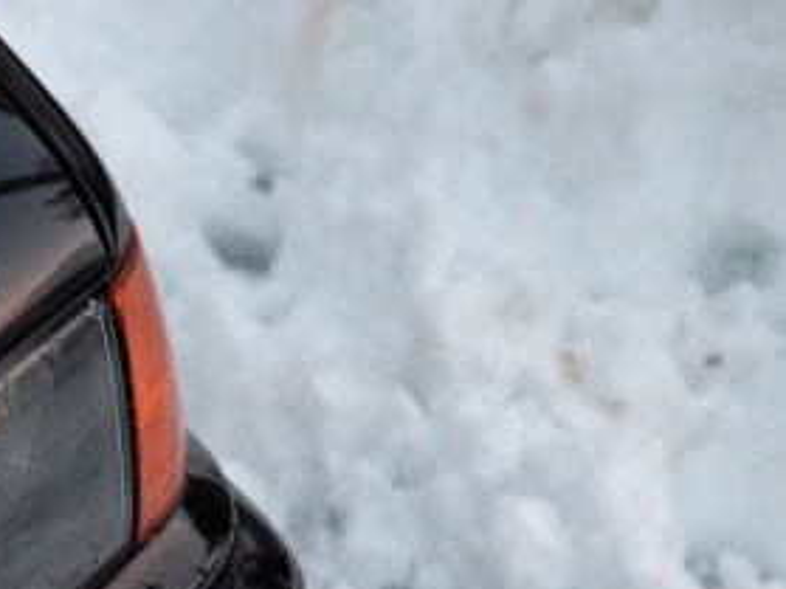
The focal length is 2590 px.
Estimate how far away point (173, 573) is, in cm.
119.3
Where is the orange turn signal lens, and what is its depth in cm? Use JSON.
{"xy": [150, 393], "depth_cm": 115.4}
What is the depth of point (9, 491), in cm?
108.9
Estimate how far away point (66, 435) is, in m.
1.106
